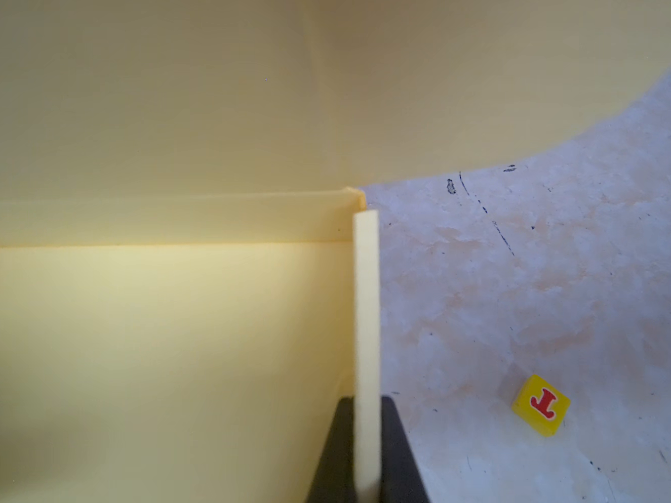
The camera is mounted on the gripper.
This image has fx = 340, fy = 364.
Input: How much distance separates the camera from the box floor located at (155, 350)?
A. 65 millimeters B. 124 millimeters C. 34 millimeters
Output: B.
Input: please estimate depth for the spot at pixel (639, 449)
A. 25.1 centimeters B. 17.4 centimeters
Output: A.
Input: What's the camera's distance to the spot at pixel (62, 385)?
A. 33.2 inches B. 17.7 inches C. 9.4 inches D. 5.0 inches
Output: D.
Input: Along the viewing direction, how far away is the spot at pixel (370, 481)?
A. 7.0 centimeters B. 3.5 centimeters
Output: A.
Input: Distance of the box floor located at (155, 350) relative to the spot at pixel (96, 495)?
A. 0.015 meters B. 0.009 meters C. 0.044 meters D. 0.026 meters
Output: C.
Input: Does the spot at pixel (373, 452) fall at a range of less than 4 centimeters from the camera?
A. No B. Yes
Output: A.
